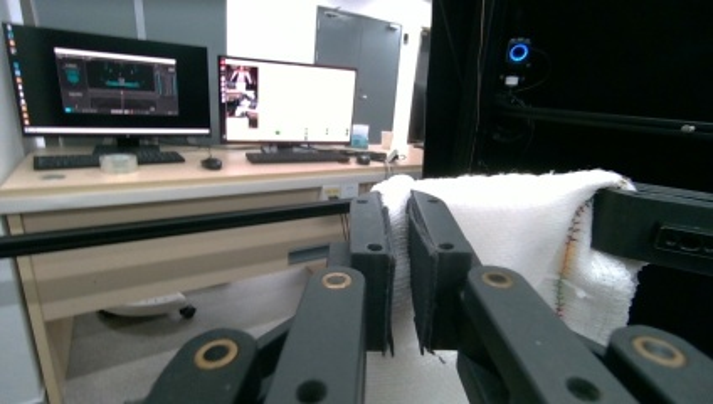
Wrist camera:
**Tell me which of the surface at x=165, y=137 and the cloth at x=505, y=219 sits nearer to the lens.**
the cloth at x=505, y=219

